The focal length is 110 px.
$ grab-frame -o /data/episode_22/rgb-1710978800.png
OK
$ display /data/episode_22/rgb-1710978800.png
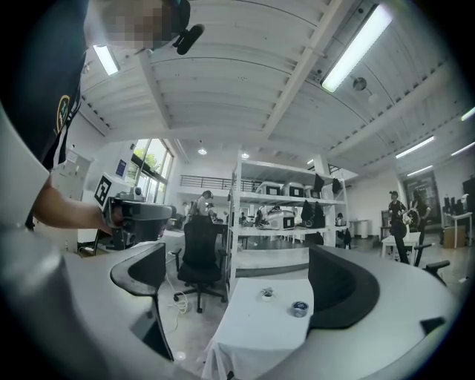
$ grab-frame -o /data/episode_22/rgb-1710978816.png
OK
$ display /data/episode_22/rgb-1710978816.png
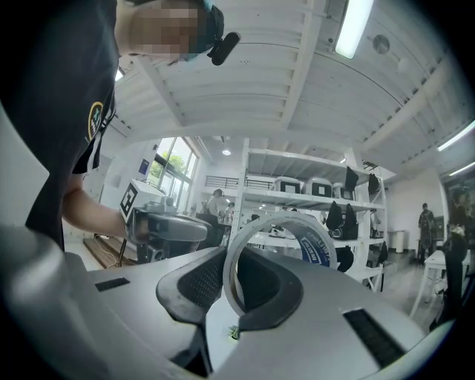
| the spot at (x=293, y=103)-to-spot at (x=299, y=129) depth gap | 1.7 feet |
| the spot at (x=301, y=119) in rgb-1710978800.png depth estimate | 5.5 feet |
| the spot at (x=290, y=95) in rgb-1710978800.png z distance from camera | 3.7 feet |
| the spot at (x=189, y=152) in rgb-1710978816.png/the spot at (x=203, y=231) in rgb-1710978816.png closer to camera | The spot at (x=203, y=231) in rgb-1710978816.png |
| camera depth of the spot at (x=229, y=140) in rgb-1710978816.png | 16.8 feet |
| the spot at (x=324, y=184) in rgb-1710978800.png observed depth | 6.3 feet |
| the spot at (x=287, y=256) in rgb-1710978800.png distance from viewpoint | 4.5 feet |
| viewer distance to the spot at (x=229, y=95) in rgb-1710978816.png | 4.5 feet |
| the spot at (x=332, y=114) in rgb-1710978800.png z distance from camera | 4.6 feet |
